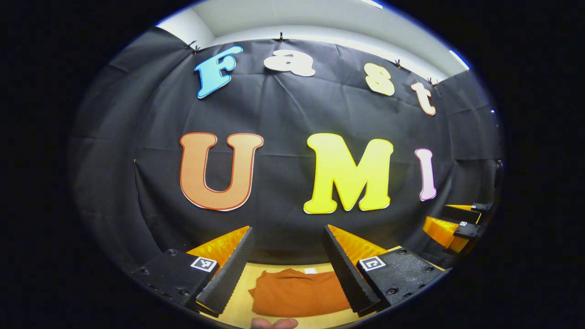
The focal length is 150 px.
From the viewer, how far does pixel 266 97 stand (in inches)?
20.07

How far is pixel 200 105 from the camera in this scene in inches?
19.79

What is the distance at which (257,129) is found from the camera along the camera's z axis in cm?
50.3

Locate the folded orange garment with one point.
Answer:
(297,297)

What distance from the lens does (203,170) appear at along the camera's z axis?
0.479 metres

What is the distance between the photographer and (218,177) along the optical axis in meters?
0.482

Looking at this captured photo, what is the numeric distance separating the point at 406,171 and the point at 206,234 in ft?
2.930

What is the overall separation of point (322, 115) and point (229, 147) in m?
0.371

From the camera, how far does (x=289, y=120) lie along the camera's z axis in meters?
0.502

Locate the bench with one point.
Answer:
(239, 308)

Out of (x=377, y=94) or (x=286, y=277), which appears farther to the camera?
(x=377, y=94)

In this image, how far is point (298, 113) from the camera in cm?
50.3

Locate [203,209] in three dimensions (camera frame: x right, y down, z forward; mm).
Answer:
(-334, 179, 467)

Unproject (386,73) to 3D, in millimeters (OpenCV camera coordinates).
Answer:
(552, -617, 526)

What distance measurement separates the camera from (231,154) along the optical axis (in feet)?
1.607

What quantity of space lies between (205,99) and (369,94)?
29.17 inches

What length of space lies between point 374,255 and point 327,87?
0.640 m
